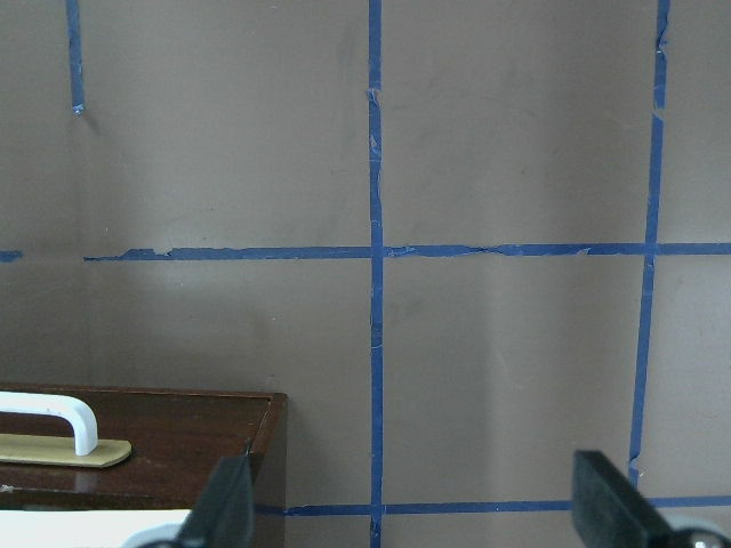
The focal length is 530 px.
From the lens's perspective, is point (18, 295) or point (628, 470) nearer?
point (18, 295)

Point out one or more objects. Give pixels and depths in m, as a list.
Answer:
- white handle (55,405): 0.303 m

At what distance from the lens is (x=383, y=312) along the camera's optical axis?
1.516ft

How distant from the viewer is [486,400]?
475mm

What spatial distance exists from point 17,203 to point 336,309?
0.282m

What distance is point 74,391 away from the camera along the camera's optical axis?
451mm

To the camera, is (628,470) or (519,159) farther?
(628,470)

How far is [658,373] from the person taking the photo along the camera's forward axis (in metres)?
0.476

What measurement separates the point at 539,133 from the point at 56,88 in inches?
15.76

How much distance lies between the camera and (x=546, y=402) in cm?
47.7

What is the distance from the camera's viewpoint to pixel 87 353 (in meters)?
0.461

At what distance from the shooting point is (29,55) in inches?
16.75

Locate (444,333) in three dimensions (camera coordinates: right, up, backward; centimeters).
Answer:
(6.4, -5.6, -46.6)

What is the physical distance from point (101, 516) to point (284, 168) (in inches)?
11.02

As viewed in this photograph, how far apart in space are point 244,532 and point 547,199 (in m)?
0.385

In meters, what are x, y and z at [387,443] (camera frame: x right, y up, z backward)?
(0.014, -0.157, -0.479)

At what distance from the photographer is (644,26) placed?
43.4 cm

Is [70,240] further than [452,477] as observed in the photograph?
No
